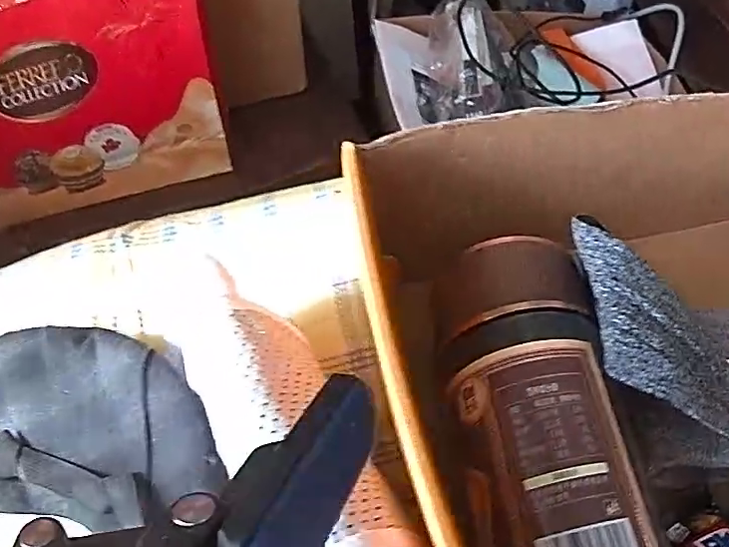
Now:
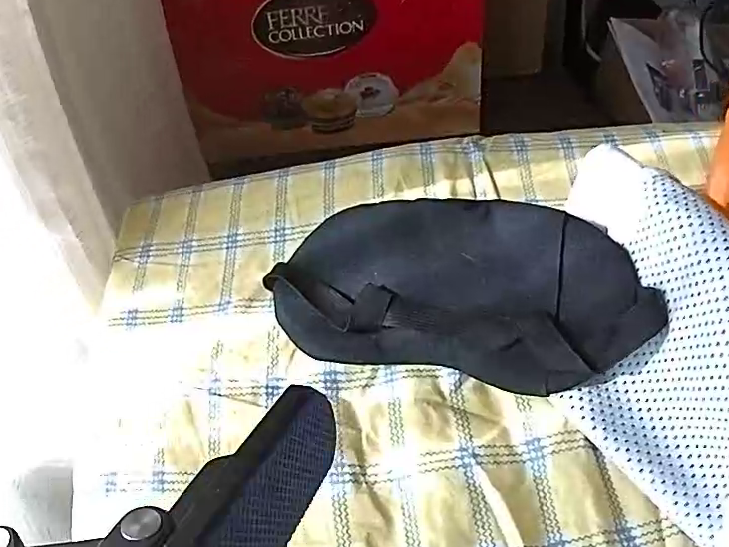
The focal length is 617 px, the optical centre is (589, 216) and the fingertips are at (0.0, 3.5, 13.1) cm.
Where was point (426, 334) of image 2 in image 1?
[49, 490]
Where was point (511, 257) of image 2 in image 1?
[109, 405]
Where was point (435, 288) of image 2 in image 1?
[54, 437]
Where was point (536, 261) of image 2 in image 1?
[127, 411]
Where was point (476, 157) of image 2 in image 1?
[122, 257]
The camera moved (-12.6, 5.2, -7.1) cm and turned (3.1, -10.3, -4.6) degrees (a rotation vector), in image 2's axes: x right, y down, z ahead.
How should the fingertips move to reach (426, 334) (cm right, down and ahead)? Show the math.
Match in image 1: (49, 490)
Lens distortion: too large to triangulate
Depth by eye ≈ 26.1 cm
Right of the camera ≈ -7.2 cm
Down from the camera ≈ 5.2 cm
From the fingertips = (right, down, depth) - fingertips = (-7.2, 5.2, 26.1) - (0.0, 3.5, 13.1) = (-7.2, 1.7, 13.0) cm
Between the fingers? no
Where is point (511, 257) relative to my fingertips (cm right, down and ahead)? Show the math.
Match in image 1: (109, 405)
Lens distortion: too large to triangulate
Depth by eye ≈ 28.0 cm
Right of the camera = (x - centre x) · depth / focal length = (511 - 589) · 28.0 / 617 = -3.5 cm
Down from the camera = (y - centre y) · depth / focal length = (257 - 216) · 28.0 / 617 = 1.9 cm
From the fingertips = (right, down, depth) - fingertips = (-3.5, 1.9, 28.0) - (0.0, 3.5, 13.1) = (-3.5, -1.6, 14.9) cm
Between the fingers? no
